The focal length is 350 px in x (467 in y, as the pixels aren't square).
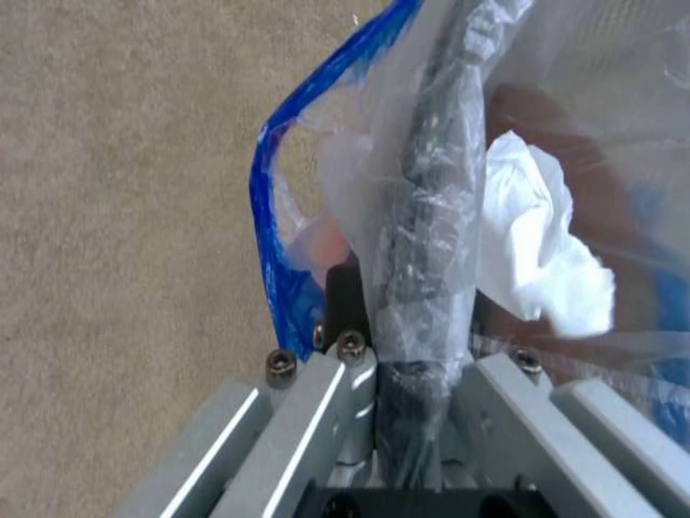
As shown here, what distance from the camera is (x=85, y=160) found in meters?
0.369

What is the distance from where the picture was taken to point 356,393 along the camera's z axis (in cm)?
9.3

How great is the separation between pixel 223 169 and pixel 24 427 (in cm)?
26.8

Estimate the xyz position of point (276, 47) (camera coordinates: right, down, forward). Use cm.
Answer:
(-8.6, -19.9, 44.4)

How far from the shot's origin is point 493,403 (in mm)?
79

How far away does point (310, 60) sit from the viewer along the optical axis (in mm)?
456

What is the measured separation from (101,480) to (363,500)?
39.1 centimetres

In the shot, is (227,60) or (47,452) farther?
(227,60)

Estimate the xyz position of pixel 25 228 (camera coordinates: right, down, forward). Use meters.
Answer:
(-0.318, -0.020, 0.347)

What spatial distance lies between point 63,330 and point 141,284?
7.6 centimetres

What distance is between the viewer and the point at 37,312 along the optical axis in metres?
0.341

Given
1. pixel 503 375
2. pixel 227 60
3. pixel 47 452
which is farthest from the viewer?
pixel 227 60

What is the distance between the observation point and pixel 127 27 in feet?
1.301

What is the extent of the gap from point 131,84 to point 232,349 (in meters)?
0.250

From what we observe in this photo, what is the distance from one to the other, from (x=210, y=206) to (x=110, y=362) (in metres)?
0.158

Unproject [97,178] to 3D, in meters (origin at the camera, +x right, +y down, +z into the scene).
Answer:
(-0.263, -0.062, 0.370)

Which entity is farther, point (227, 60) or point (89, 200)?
point (227, 60)

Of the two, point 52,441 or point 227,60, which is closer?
point 52,441

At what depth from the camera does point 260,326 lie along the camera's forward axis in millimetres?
401

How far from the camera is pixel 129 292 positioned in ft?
1.203

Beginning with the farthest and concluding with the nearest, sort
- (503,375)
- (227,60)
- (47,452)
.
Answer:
(227,60) → (47,452) → (503,375)

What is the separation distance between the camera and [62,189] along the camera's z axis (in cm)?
36.0

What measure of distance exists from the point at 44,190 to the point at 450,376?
1.418 feet
